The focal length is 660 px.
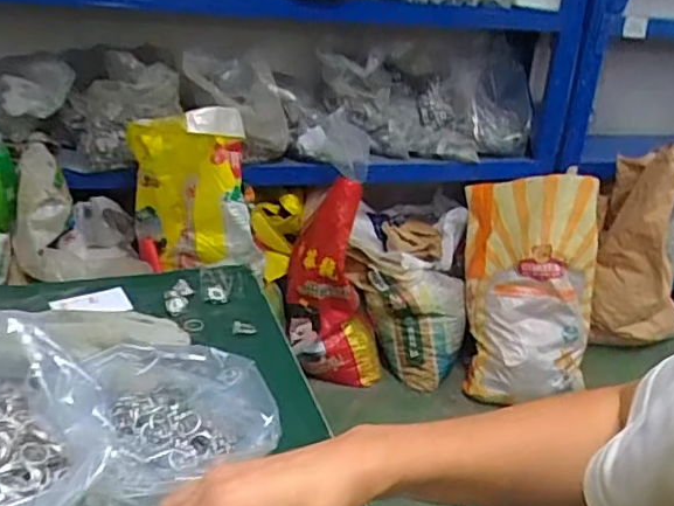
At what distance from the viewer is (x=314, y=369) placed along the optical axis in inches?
74.36

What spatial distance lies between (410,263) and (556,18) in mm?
867

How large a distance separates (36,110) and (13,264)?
1.490ft

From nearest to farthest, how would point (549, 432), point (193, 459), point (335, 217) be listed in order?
point (549, 432), point (193, 459), point (335, 217)

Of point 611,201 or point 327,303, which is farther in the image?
point 611,201

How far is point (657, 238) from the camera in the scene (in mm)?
2003

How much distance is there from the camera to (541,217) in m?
1.826

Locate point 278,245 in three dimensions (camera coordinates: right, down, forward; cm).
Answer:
(-17.5, -2.1, 196.4)

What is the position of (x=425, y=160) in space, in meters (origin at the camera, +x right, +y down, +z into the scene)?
(0.271, -0.282, 2.000)

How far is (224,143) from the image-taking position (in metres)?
1.643

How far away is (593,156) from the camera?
7.144 ft

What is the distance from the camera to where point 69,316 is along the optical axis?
0.632m

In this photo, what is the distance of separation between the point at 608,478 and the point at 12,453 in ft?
1.070

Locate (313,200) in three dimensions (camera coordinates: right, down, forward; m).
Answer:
(-0.072, -0.162, 2.023)

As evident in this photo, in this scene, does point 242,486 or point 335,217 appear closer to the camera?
point 242,486

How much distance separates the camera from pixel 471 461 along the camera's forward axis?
1.270 feet

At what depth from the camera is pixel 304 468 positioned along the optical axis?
0.362 metres

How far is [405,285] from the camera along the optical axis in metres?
1.865

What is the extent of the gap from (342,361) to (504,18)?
1109mm

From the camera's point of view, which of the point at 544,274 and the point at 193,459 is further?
the point at 544,274

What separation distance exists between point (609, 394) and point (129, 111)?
1572 mm

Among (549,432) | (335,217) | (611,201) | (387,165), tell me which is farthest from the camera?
(611,201)

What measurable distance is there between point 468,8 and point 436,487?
5.675 feet
